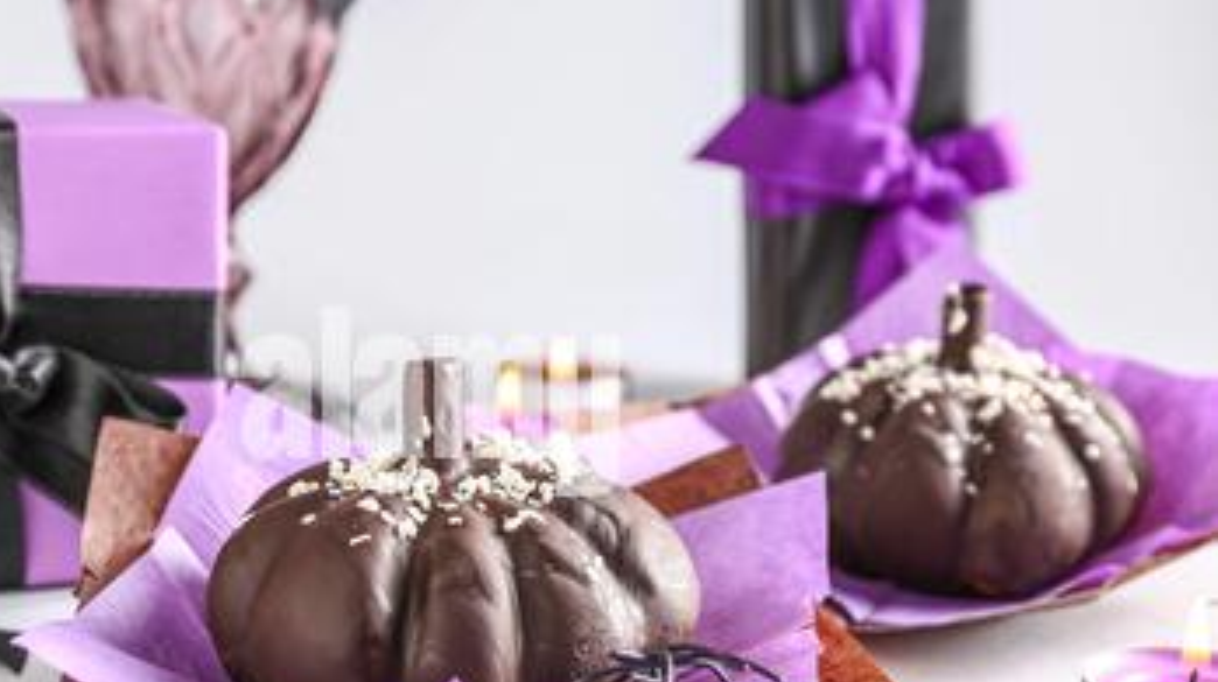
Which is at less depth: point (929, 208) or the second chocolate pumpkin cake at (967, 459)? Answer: second chocolate pumpkin cake at (967, 459)
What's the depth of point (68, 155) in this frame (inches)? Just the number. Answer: 31.6
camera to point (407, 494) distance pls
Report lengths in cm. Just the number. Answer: 67.0
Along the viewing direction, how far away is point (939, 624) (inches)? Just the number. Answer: 29.6
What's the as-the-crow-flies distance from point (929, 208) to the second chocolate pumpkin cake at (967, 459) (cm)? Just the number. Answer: 21.4
